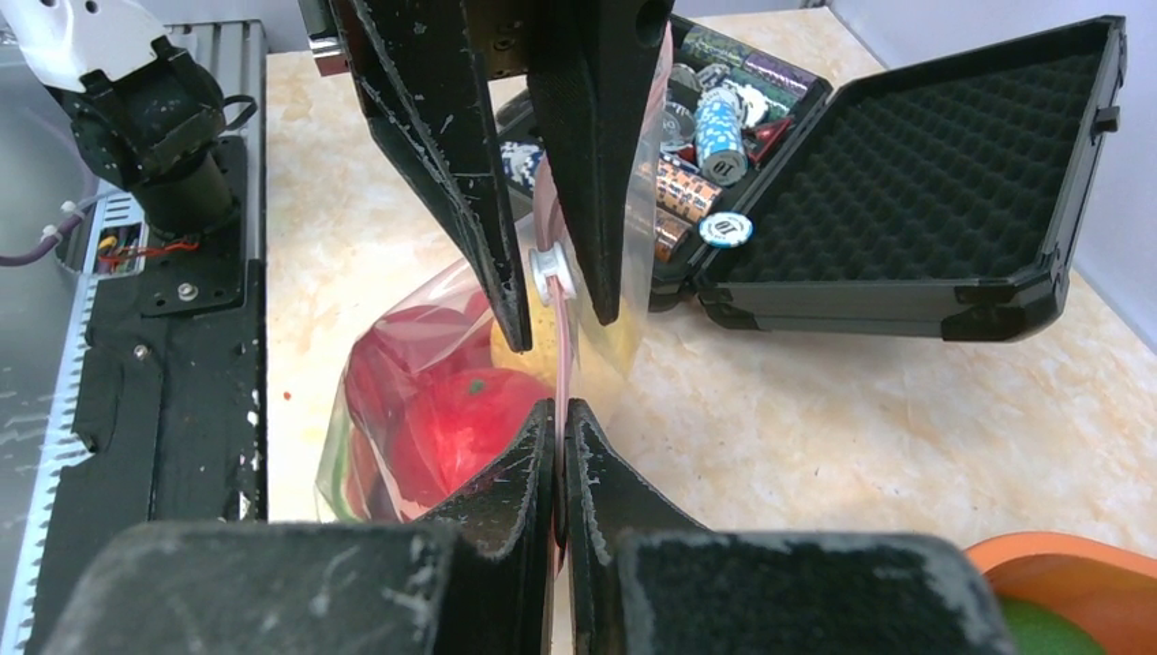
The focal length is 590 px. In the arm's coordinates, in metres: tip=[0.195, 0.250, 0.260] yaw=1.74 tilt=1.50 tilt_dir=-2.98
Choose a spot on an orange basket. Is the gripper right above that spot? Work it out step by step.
Orange basket: at (1090, 580)
Where the gripper would land: (527, 610)
Gap right in the picture ≈ 0.213 m
Gap up in the picture ≈ -0.016 m, after correcting for the viewing angle (in raw pixels, the point is above the landing spot)
Picture right, in the arm's axes = (cos(yaw), sin(yaw)) = (cos(1.74), sin(1.74)) = (-0.168, 0.986)
Picture up, in the arm's axes = (-sin(yaw), cos(yaw)) = (-0.986, -0.168)
Move = gap right × picture right + gap up × picture up = 0.213 × (-0.168, 0.986) + (-0.016) × (-0.986, -0.168) = (-0.020, 0.213) m
Goal = tip + move = (0.195, 0.250) + (-0.020, 0.213) = (0.175, 0.463) m
Length of the move = √((-0.020)² + 0.213²) = 0.214 m
Lined up (within 0.02 m)? 0.214 ≥ 0.02, so no
